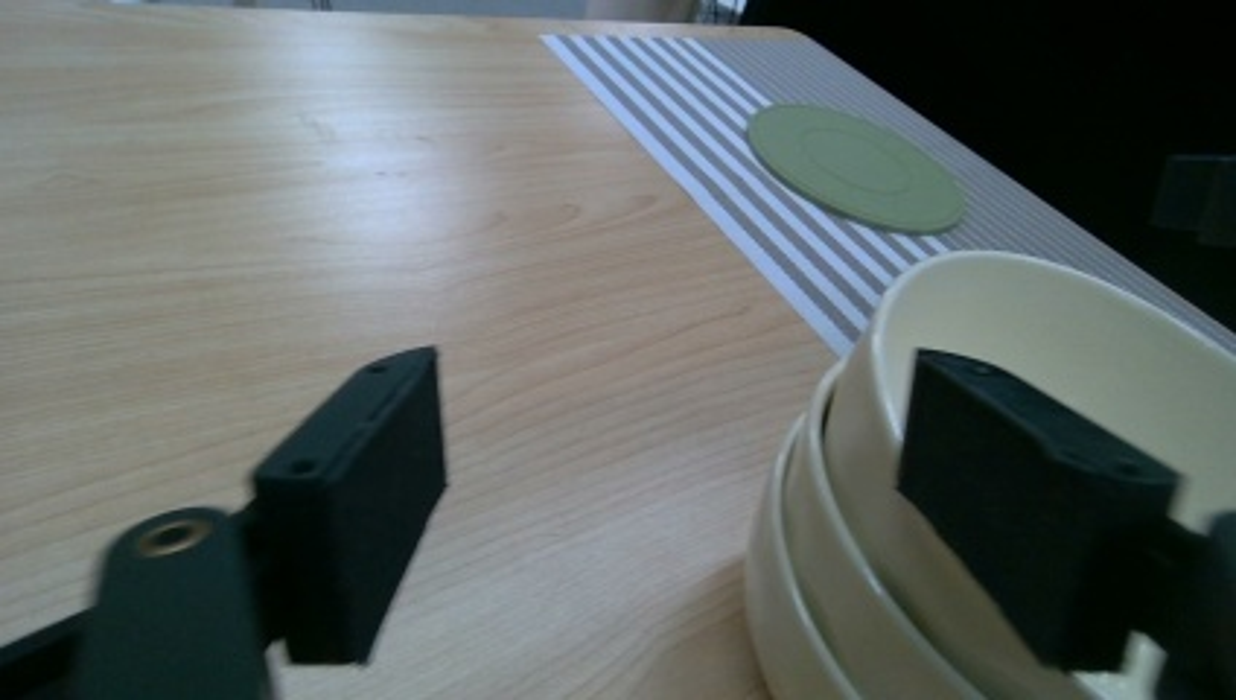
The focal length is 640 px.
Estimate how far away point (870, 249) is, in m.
0.375
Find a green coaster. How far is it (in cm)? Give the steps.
Pixel: (843, 161)
Endpoints: (751, 126), (962, 211)
Apparent span = √((962 − 751)² + (211 − 126)²) = 227 px
Real span ≈ 15.6 cm
Depth = focal length × real span ÷ apparent span = 640 × 15.6 ÷ 227 = 44.0 cm
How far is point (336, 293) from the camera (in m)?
0.257
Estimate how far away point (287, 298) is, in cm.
24.9
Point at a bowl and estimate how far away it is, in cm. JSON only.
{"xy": [998, 307], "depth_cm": 16.8}
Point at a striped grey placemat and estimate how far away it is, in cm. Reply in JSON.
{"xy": [683, 88], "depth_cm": 47.6}
